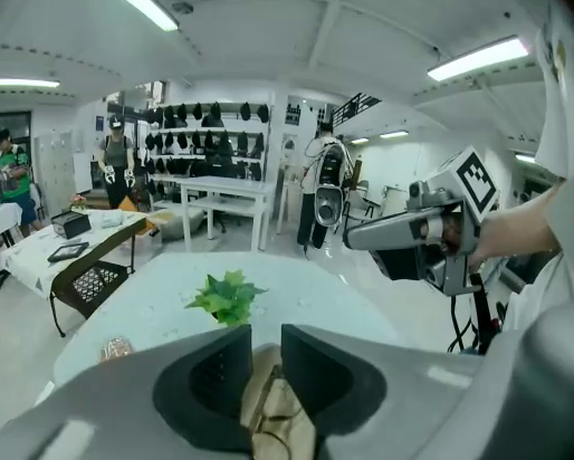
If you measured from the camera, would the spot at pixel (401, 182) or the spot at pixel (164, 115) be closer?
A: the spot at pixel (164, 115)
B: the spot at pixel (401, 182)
A
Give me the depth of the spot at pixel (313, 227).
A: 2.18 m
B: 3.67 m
A
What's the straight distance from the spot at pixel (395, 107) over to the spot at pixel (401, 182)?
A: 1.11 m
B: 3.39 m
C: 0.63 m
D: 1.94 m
D
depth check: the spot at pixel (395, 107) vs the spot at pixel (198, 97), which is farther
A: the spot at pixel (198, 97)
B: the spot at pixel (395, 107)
A
